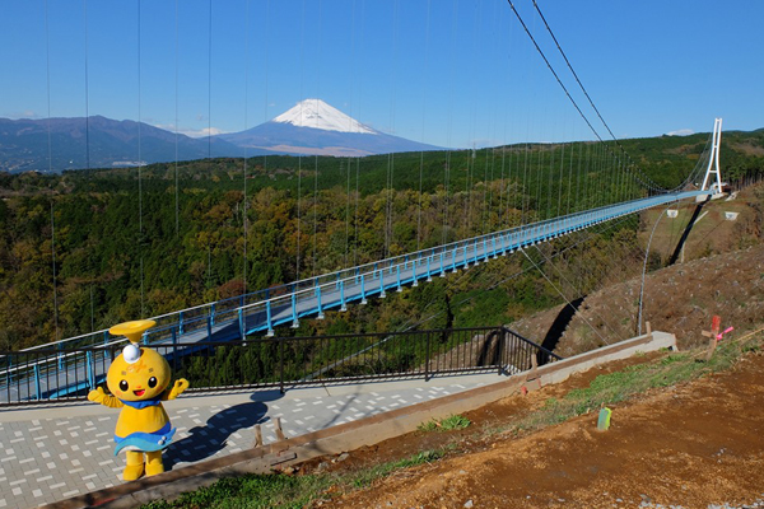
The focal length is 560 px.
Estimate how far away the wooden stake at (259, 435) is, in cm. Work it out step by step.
Edges: (258, 424), (258, 446)
Physical span: about 20.9 cm
Span in pixels = 446 - 424 = 22 px
Depth = focal length * physical span / span in pixels = 560 * 20.9 / 22 = 532.0 cm
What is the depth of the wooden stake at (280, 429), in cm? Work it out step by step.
Edges: (275, 417), (282, 440)
Physical span: about 23.0 cm
Span in pixels = sqrt((282 - 275)^2 + (440 - 417)^2) = 24 px
Depth = focal length * physical span / span in pixels = 560 * 23.0 / 24 = 536.7 cm
